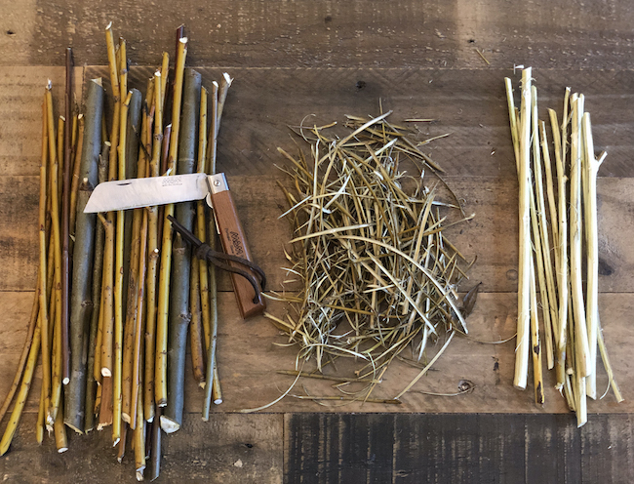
Tell me the distance from the viewpoint to the bundle of peeled willow rods at 558,249. 40.8 cm
Tell me the distance from the viewpoint to the gray-barked stick at 181,260. 39.8 cm
Tell me the distance from the viewpoint to the pale peeled willow rod at 525,240. 40.5 cm
Tell me the distance from the viewpoint to the wooden knife handle at 234,244. 39.7 cm
Tell me the distance from the viewpoint to the green willow stick at 166,242. 39.7 cm
What's the minimum gripper opening that fits around the wooden knife handle at 234,244? 1.8 cm
